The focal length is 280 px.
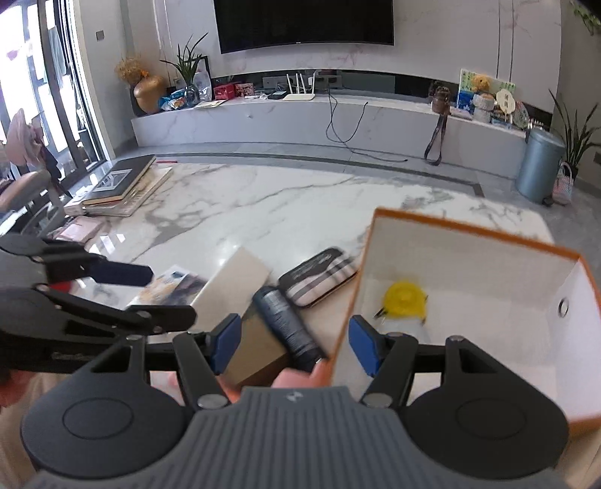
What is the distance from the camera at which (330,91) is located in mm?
1674

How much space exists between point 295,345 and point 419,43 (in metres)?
1.86

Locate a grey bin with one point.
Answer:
(539, 163)

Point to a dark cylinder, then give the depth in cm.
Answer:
(287, 329), 29.6 cm

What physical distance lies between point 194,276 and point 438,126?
63.05 inches

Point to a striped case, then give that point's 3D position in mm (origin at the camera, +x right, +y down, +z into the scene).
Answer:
(319, 276), at (29, 29, 364)

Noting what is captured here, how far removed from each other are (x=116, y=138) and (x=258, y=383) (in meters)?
2.88

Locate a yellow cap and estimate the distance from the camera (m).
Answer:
(404, 299), 0.323 m

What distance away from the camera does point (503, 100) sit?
3.957ft

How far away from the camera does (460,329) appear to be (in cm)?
30.0

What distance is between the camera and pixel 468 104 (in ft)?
4.52

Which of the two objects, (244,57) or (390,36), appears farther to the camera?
(244,57)

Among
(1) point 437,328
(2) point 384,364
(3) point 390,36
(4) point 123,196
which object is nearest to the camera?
(2) point 384,364

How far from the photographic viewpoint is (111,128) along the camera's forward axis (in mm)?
2098

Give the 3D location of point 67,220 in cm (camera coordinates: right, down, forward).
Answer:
(-60.4, -8.7, 56.0)

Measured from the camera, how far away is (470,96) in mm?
1329

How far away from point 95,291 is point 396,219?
48.7 cm

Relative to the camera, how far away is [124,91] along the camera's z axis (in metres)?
2.02

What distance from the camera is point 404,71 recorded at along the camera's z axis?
1430 mm

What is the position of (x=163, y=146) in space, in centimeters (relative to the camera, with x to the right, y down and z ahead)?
(-118.5, -95.7, 218.4)

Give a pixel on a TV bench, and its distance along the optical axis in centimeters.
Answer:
(337, 116), 157.3 centimeters

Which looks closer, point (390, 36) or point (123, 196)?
point (123, 196)

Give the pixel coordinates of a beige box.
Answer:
[235,281]
